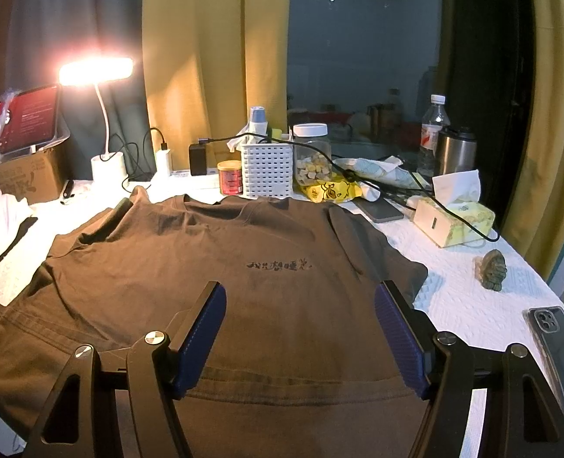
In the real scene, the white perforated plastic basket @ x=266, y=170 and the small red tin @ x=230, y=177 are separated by 0.08 m, point to point.
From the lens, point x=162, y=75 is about 0.46 m away.
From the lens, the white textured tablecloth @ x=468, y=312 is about 0.25 m away.
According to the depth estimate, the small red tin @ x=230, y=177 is 0.52 m from the camera.
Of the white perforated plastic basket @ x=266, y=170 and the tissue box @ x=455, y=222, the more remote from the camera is the white perforated plastic basket.
